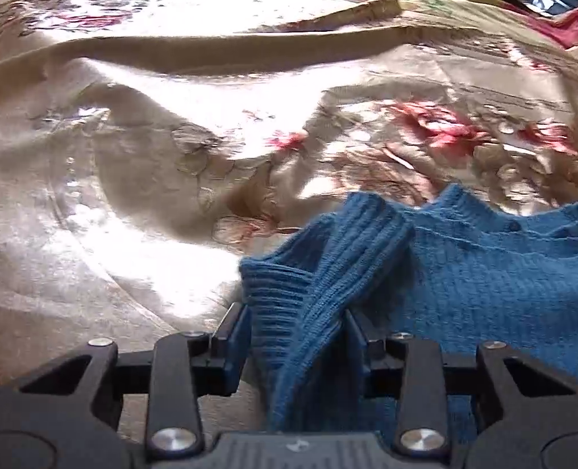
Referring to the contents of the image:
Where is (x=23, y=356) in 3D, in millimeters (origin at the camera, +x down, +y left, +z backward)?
(53, 112, -149)

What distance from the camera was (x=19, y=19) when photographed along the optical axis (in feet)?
1.438

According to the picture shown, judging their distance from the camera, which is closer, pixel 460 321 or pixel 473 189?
pixel 460 321

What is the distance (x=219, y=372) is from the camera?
0.342ft

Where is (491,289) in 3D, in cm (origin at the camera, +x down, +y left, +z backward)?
(2.8, -10.0, -19.3)

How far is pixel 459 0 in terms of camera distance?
2.798 feet

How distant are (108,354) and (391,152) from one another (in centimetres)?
27.1

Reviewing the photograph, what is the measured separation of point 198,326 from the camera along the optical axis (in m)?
0.187

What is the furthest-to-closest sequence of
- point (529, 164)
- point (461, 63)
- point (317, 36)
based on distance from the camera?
point (461, 63), point (317, 36), point (529, 164)

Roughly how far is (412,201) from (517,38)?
0.683 metres

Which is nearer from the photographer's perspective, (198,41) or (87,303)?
(87,303)

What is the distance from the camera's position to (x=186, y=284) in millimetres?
204

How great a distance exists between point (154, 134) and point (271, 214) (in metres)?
0.099

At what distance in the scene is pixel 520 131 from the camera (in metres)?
0.370

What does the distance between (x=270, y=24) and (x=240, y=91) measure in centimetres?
23.0

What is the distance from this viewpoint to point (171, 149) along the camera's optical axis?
26.6 cm

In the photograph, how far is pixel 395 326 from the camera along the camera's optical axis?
172mm
